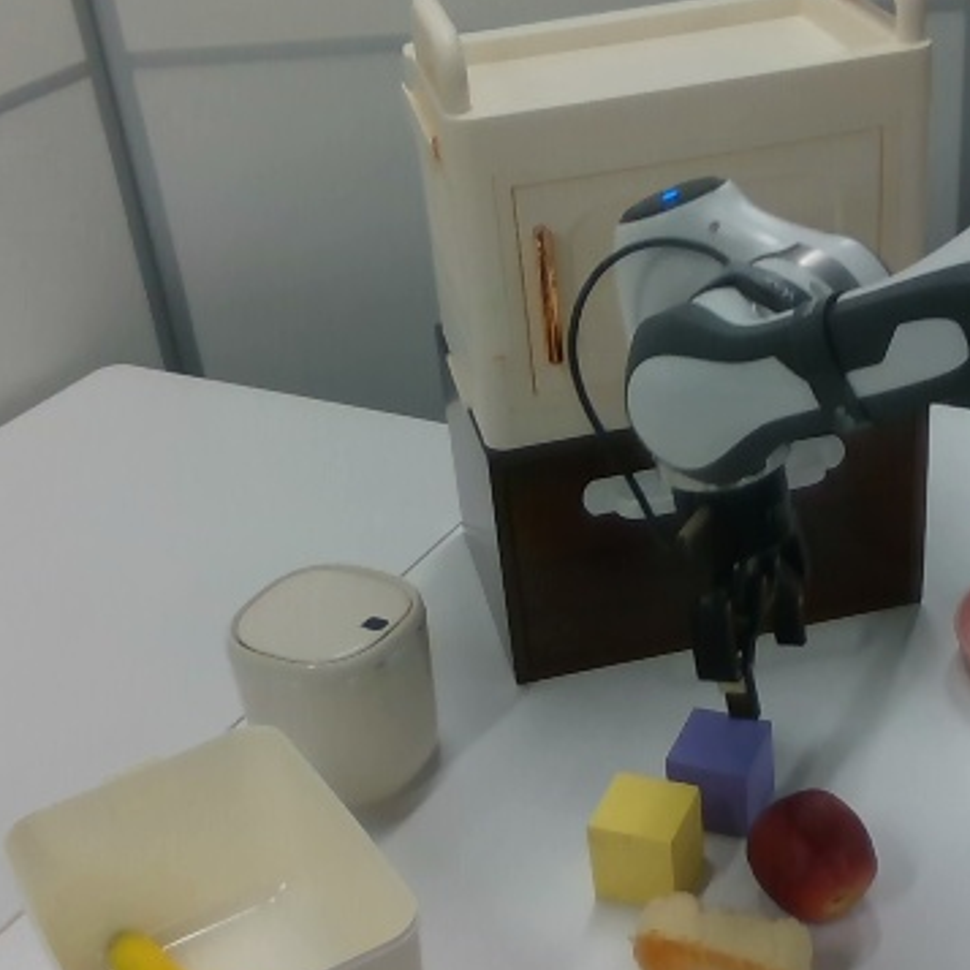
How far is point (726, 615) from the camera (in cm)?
104.8
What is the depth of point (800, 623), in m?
1.163
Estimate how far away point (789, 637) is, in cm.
117.4
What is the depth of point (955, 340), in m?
0.772
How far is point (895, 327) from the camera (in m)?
0.786
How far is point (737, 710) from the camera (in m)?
1.098
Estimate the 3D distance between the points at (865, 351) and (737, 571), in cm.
28.8
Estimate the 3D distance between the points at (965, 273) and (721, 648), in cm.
35.9
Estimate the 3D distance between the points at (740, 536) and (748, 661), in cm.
8.6
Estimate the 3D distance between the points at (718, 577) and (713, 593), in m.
0.016
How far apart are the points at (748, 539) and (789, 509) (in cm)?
3.7
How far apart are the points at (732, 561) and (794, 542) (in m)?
0.103
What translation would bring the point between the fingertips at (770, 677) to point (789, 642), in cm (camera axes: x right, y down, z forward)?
1.7, -2.3, 3.3
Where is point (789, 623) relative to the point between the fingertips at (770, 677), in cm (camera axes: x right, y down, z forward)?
1.6, -3.7, 2.4
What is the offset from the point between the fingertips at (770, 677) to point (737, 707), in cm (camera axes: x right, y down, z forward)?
-2.7, 1.7, -4.6
